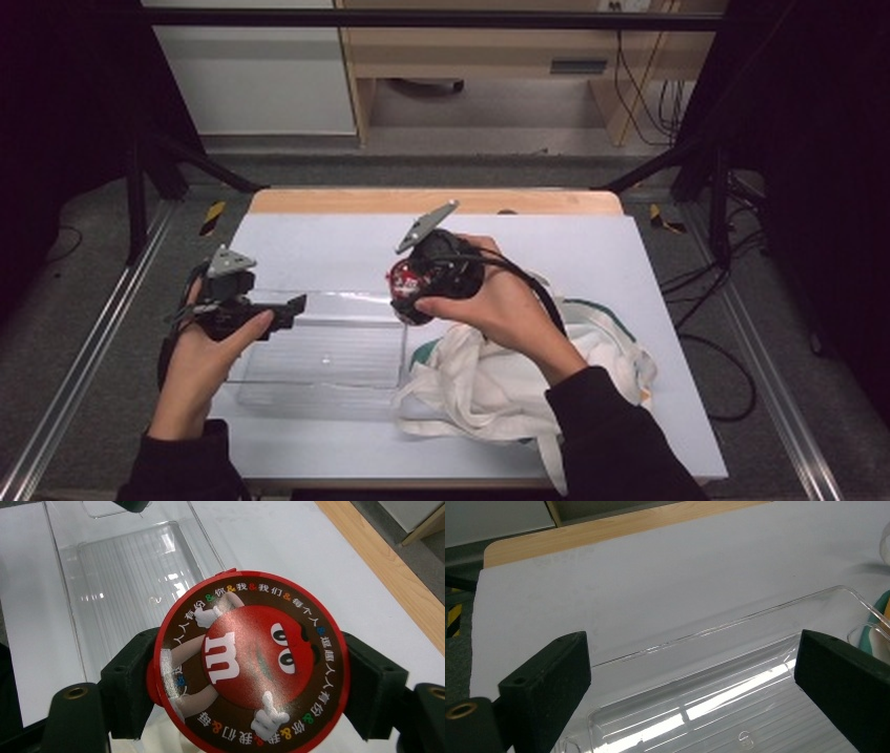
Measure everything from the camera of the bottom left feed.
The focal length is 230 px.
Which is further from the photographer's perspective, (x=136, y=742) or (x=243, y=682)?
(x=136, y=742)

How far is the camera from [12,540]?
317mm

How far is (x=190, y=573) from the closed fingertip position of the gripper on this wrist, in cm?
23.3

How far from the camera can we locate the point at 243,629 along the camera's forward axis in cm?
8.3

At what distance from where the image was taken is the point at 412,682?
11.48 inches

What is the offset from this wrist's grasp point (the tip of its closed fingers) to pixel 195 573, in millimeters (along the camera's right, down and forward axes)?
(-46, -81, 211)

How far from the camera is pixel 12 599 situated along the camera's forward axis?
284 mm

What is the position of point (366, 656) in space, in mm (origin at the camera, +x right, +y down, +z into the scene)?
(47, 10, 73)

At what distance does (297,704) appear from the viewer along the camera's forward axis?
0.249ft

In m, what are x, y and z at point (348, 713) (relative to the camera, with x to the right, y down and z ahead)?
(0.045, 0.031, 0.080)

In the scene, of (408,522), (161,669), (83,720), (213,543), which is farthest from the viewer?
(408,522)

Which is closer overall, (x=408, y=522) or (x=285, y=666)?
(x=285, y=666)

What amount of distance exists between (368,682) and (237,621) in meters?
0.046

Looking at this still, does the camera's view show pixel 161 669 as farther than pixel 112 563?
No

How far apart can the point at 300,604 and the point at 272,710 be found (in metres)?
0.040

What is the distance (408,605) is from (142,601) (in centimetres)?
41.0

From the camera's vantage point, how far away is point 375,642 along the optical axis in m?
0.309

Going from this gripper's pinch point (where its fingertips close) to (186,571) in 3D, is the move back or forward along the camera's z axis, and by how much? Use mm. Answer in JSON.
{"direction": "forward", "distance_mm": 211}

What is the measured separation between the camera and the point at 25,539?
0.320 metres

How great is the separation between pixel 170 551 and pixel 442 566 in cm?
152.9

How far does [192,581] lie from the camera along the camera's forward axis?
31.8cm

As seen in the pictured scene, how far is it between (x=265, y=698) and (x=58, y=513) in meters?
0.423

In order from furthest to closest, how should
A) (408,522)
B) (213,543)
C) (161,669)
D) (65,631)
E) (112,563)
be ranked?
(408,522), (213,543), (112,563), (65,631), (161,669)

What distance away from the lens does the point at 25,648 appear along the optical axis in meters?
0.263

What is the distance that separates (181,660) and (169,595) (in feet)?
0.788

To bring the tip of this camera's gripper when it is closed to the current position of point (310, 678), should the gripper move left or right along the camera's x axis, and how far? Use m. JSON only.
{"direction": "right", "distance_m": 0.022}

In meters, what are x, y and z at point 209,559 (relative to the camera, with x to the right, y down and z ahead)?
(-0.019, -0.099, 0.337)
